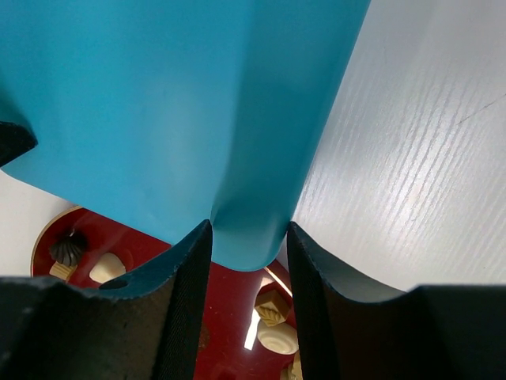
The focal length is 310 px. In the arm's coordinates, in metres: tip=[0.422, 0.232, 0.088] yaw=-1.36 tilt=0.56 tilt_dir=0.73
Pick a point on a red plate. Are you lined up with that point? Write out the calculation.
Red plate: at (107, 235)
Spot straight below the gripper: (248, 227)
Gap right in the image ~ -0.157 m
Gap up in the image ~ -0.074 m
Image right, in the arm's axes = (cos(yaw), sin(yaw)) = (cos(-1.36), sin(-1.36)) = (0.209, -0.978)
Image up, in the arm's axes = (-sin(yaw), cos(yaw)) = (0.978, 0.209)
Move = gap right * image right + gap up * image up = -0.157 * (0.209, -0.978) + (-0.074) * (0.978, 0.209) = (-0.105, 0.138) m
Target = tip + move = (0.422, 0.232) + (-0.105, 0.138) = (0.317, 0.370) m
Length of the move = sqrt((-0.105)**2 + 0.138**2) = 0.173 m
Lined up (within 0.02 m)? 0.173 >= 0.02, so no
